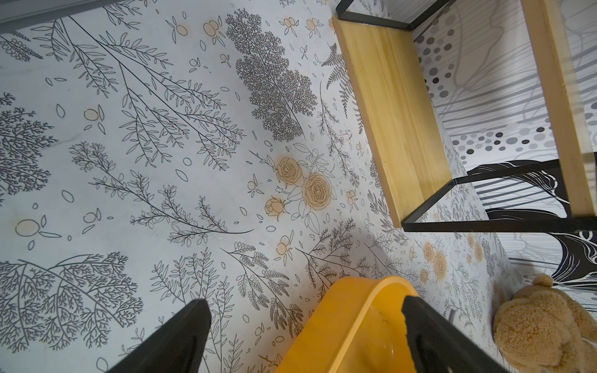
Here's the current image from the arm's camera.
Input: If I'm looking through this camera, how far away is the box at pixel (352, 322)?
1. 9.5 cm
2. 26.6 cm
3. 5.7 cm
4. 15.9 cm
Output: 4.
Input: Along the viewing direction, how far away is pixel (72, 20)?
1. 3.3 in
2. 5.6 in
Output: 2.
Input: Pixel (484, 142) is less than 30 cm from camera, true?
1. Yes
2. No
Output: 2.
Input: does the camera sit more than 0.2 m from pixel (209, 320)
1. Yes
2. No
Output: 2.
